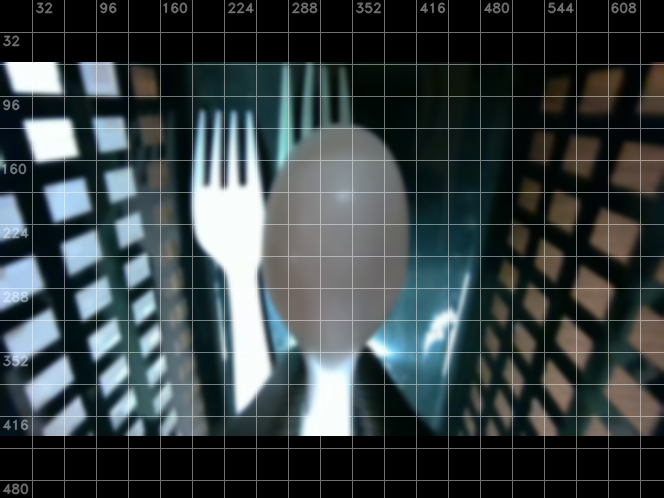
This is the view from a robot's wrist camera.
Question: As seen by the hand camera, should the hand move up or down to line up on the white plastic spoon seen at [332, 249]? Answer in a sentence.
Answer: Go up.

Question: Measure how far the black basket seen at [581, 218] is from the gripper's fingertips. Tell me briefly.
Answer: About 0.072 m from the black basket seen at [581, 218].

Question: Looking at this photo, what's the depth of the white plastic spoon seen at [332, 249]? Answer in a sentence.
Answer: It's about 0.081 m away.

